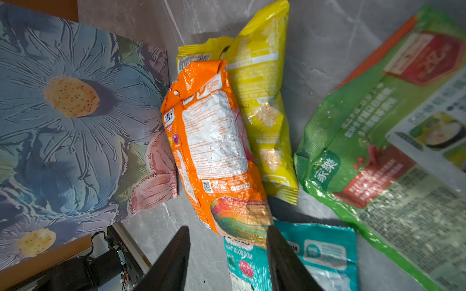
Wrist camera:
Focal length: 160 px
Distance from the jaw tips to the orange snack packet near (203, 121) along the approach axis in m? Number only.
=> 0.063
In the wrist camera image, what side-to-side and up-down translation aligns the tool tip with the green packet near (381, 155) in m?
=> 0.101 right and 0.032 up
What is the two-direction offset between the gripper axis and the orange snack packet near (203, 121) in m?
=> 0.022 left and 0.042 up
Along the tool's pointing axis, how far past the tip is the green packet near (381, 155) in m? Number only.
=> 0.032
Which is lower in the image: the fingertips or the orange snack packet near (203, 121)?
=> the fingertips
